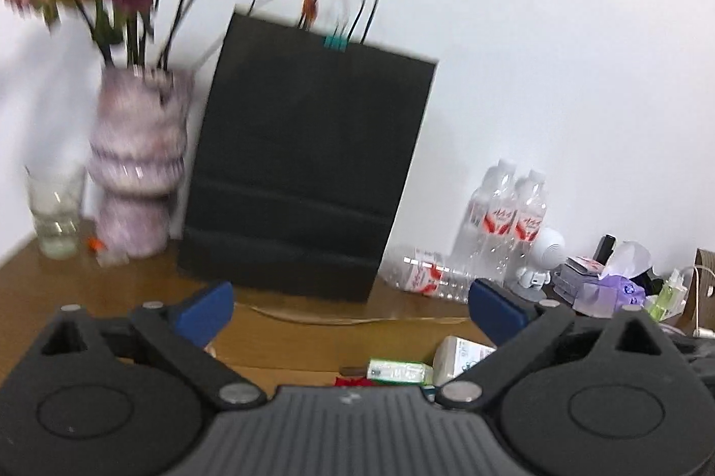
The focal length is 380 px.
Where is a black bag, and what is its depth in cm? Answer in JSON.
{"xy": [308, 136], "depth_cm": 44.4}
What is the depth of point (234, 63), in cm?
40.4
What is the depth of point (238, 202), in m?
0.444
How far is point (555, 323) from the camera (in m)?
0.082
